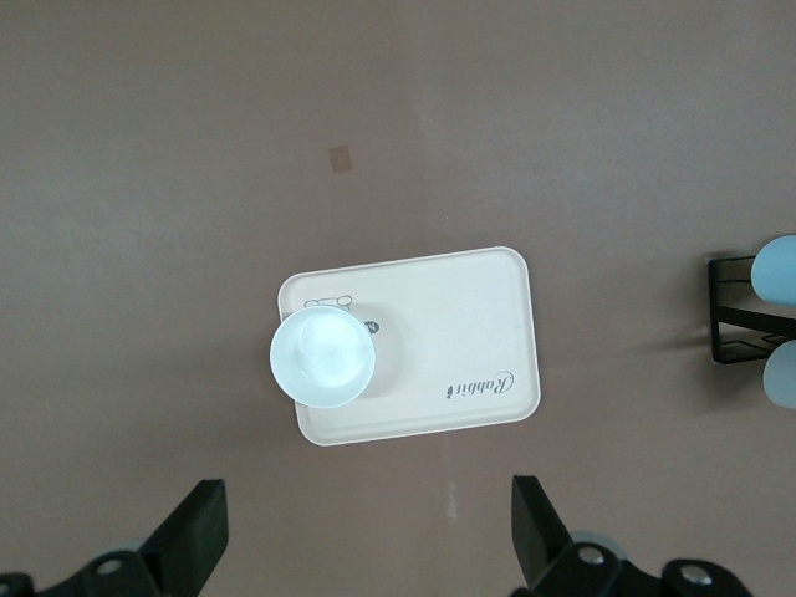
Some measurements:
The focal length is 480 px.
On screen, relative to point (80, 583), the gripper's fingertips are higher.
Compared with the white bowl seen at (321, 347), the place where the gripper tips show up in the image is lower.
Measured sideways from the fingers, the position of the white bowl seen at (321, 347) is 0.09 metres to the left.
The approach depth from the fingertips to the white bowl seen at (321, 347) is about 0.42 metres.
